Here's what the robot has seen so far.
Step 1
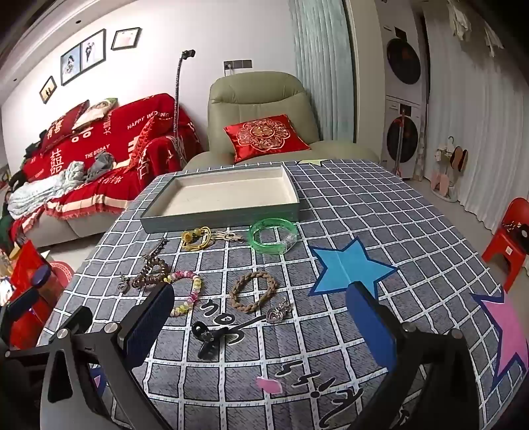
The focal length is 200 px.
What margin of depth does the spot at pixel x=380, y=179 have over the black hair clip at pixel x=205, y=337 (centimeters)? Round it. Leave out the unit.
31

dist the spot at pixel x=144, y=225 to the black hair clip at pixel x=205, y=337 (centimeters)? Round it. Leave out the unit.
26

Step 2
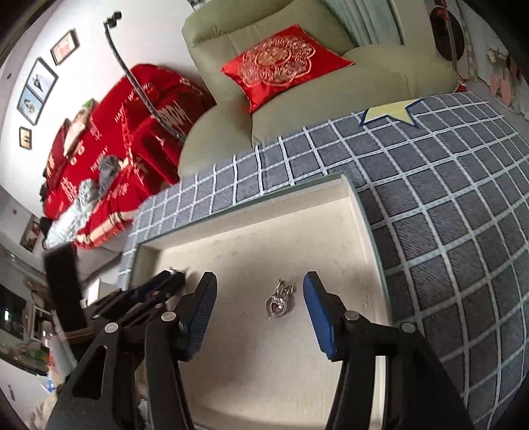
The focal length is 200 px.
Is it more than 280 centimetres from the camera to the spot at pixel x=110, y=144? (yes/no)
No

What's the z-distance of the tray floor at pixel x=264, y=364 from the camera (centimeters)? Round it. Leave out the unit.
14

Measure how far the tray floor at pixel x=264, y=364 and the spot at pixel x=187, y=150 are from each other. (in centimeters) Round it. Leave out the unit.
60

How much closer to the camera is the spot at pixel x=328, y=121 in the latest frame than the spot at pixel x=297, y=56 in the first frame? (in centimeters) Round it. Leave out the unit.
110

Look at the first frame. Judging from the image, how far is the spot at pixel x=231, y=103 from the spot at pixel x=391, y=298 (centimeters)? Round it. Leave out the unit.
146

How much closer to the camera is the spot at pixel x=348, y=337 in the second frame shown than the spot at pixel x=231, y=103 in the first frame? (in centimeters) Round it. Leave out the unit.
118

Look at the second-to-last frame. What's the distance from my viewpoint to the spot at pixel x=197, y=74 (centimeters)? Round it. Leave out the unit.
141

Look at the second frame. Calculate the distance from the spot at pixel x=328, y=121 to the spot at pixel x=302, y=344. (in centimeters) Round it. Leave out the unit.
28

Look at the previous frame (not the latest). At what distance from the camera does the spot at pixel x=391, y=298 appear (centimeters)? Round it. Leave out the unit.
20

